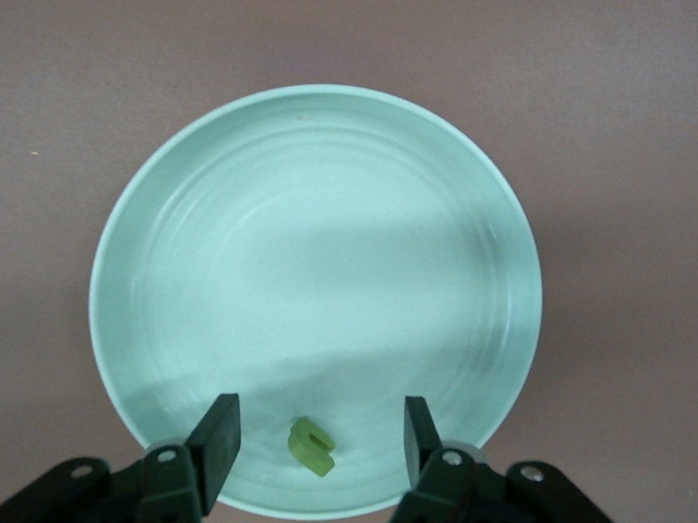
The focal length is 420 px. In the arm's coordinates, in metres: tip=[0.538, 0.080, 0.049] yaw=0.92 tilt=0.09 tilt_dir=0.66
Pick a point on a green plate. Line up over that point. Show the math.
Green plate: pixel (319, 255)
Spot straight below the gripper: (320, 368)
Error right in the image: about 0.001 m
Error up in the image: about 0.057 m
Image right, in the arm's axes = (cos(yaw), sin(yaw)) = (cos(0.92), sin(0.92)) = (0.606, 0.796)
Image up, in the arm's axes = (-sin(yaw), cos(yaw)) = (-0.796, 0.606)
Move = error right * image right + error up * image up = 0.001 * (0.606, 0.796) + 0.057 * (-0.796, 0.606) = (-0.045, 0.035) m
Target = tip + move = (0.538, 0.080) + (-0.045, 0.035) = (0.493, 0.115) m
Distance to move = sqrt((-0.045)^2 + 0.035^2) = 0.057 m
Already lined up (within 0.02 m)? 0.057 >= 0.02, so no
